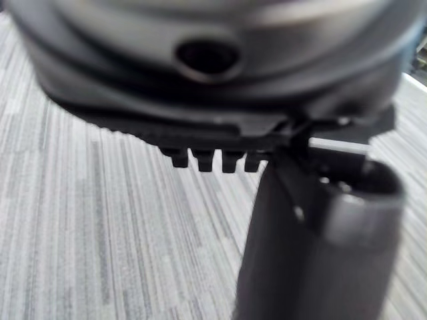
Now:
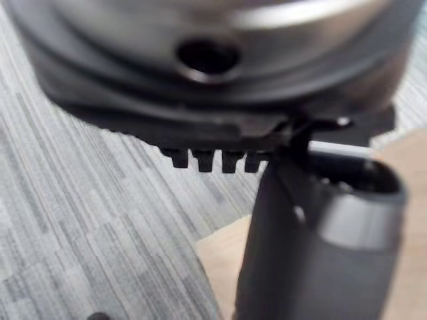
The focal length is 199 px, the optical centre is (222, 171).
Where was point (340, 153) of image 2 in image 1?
moved
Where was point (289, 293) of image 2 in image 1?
on the gripper
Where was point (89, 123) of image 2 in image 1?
on the gripper
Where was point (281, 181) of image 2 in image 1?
on the gripper
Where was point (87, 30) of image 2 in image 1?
moved
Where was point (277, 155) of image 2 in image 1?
on the gripper
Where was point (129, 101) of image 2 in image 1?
on the gripper
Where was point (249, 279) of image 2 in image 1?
on the gripper
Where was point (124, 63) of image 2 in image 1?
on the gripper
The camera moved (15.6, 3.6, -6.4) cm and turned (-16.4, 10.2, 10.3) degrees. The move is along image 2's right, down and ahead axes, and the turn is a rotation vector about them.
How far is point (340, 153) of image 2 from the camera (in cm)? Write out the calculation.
Same point in image 1: it moved, so can't triangulate
Estimated depth: about 6.0 cm
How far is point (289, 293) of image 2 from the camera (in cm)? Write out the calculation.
Same point in image 1: it moves with the camera, so can't triangulate
Estimated depth: about 5.8 cm
